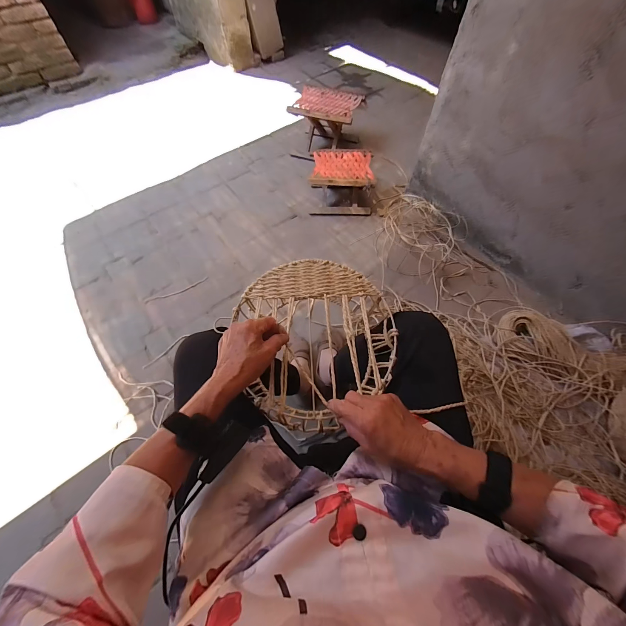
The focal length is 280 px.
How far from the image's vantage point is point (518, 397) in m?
0.881

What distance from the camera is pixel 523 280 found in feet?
3.718

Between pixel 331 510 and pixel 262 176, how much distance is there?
1.516 m

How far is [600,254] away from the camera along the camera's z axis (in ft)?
2.930

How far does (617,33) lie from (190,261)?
138.4cm

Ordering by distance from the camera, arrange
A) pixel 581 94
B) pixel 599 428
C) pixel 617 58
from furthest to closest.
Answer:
1. pixel 599 428
2. pixel 581 94
3. pixel 617 58

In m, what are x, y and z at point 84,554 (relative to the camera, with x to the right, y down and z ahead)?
(-0.182, 0.193, 0.221)

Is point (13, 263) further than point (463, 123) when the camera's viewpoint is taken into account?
Yes

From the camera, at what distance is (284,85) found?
2010 millimetres

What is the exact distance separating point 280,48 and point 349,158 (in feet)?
5.454

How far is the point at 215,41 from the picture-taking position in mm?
2004

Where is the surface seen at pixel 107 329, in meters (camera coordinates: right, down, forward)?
(-0.755, 0.062, 1.017)

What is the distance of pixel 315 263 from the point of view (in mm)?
531

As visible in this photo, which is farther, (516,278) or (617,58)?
(516,278)

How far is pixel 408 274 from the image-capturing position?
1140mm

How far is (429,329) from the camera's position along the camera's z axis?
1.598 ft

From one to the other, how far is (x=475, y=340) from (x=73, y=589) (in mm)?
1073

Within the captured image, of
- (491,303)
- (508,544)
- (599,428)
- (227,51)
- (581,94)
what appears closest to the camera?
(508,544)

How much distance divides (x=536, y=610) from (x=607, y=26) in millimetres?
1090

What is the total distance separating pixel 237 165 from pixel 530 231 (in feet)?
4.612

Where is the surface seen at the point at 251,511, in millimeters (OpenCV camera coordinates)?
(-76, 245, 341)

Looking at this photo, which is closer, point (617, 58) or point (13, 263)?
point (617, 58)

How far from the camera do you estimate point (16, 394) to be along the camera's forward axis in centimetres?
104.2
